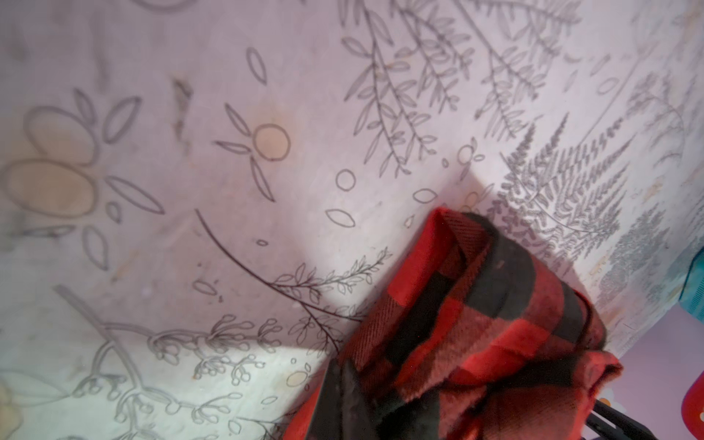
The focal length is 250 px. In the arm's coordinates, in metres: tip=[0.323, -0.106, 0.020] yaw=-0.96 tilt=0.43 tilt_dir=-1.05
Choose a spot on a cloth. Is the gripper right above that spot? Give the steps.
Cloth: at (446, 323)
Going straight down, the gripper lands at: (330, 347)
Gap right in the image ≈ 0.037 m
Gap up in the image ≈ 0.018 m
Image right, in the arm's axes = (cos(yaw), sin(yaw)) = (cos(-0.96), sin(-0.96)) = (0.574, -0.819)
Image up, in the arm's axes = (-sin(yaw), cos(yaw)) = (0.819, 0.574)
Move = gap right × image right + gap up × image up = 0.037 × (0.574, -0.819) + 0.018 × (0.819, 0.574) = (0.036, -0.020) m
Target = tip + move = (0.323, -0.106) + (0.036, -0.020) = (0.359, -0.126) m
Distance to move = √(0.036² + (-0.020)²) = 0.041 m
Lined up (within 0.02 m)? 0.041 ≥ 0.02, so no
